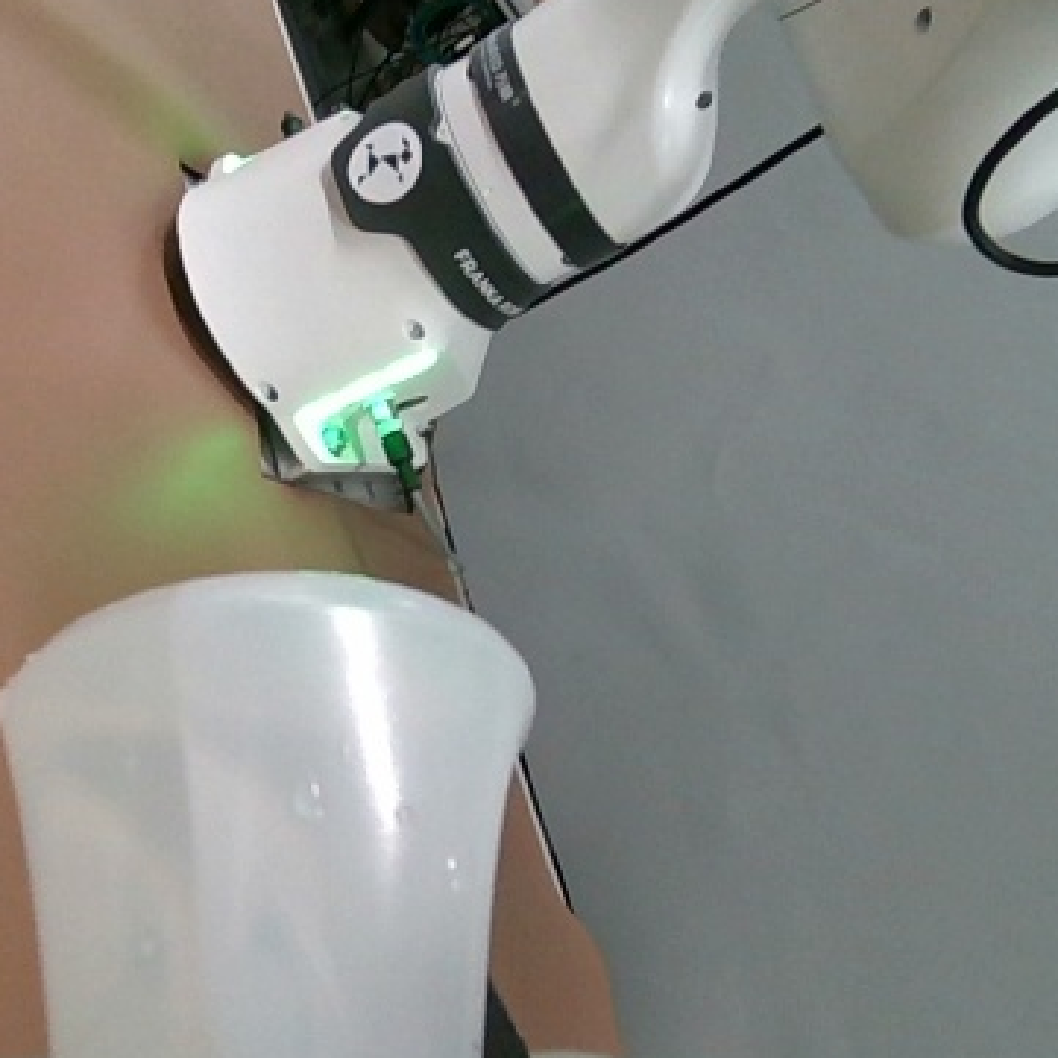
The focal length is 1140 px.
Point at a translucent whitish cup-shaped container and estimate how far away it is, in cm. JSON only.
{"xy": [262, 766], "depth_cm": 11.7}
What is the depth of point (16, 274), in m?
0.44
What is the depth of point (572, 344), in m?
1.32
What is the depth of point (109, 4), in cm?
59.9
